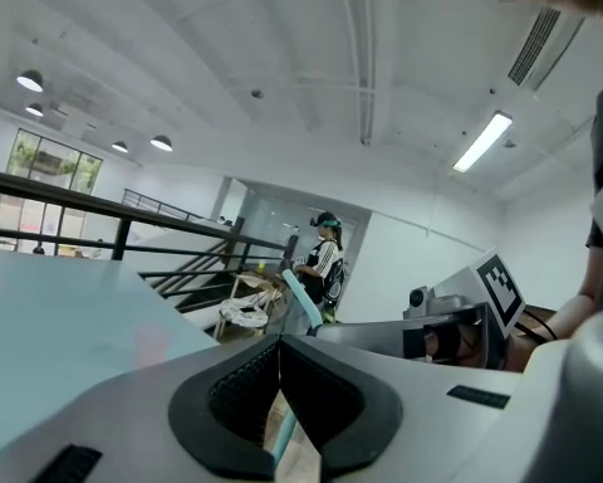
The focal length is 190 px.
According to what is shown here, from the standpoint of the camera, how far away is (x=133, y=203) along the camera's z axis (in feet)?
17.119

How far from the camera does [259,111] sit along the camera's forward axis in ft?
12.132

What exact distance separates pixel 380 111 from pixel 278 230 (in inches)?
144.92

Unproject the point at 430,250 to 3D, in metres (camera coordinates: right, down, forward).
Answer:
(2.256, 0.164, 3.057)

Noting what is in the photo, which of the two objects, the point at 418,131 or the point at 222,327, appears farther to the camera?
the point at 418,131

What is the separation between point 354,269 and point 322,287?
5.968 feet

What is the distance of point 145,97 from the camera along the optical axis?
3.042 meters

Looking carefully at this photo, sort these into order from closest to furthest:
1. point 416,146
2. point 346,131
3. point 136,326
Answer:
point 136,326
point 416,146
point 346,131

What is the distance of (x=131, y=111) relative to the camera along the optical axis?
335.9cm

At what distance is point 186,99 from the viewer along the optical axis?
3.329 m

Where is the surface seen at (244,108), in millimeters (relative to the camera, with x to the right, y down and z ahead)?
(-1155, -2850, 3445)

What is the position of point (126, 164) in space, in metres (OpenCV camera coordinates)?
(-6.117, -2.793, 4.798)

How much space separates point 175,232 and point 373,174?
11.833 feet

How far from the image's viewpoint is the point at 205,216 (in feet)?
14.413

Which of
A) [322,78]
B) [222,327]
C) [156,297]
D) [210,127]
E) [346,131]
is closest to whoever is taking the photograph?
[156,297]

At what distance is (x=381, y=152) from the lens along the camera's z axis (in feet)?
11.012

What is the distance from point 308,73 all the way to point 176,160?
176.78 inches

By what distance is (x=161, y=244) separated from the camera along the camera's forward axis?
2.391 meters

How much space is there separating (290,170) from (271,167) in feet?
1.449

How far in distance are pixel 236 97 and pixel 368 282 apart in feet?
14.339

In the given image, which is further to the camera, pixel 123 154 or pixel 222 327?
pixel 123 154

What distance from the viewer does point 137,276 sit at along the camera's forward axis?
2.228 feet

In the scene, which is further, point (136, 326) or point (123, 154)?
point (123, 154)
